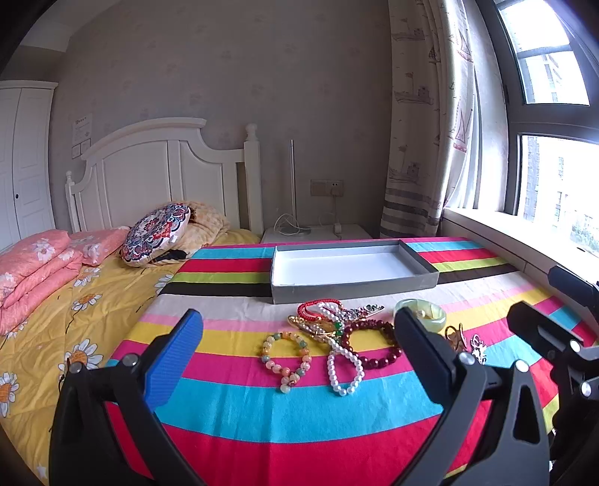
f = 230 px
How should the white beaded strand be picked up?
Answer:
Gently, without tugging or snagging the other strands.
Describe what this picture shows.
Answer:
Dark gripper arms reach over a table with a brightly striped cloth holding beaded jewelry and a shallow grey tray, in a bedroom with a white-headboard bed and a window.
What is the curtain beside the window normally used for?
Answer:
It is used to block light and give privacy.
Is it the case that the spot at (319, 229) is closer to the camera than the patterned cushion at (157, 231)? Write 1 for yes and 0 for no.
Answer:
0
